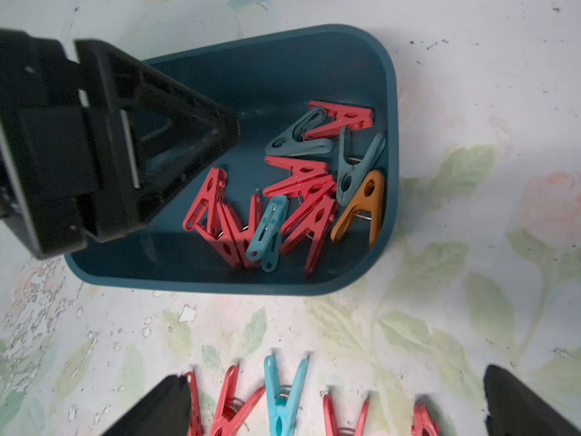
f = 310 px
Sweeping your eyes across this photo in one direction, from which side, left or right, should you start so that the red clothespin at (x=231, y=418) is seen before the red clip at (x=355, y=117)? left
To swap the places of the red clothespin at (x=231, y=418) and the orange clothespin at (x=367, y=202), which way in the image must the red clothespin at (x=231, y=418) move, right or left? right
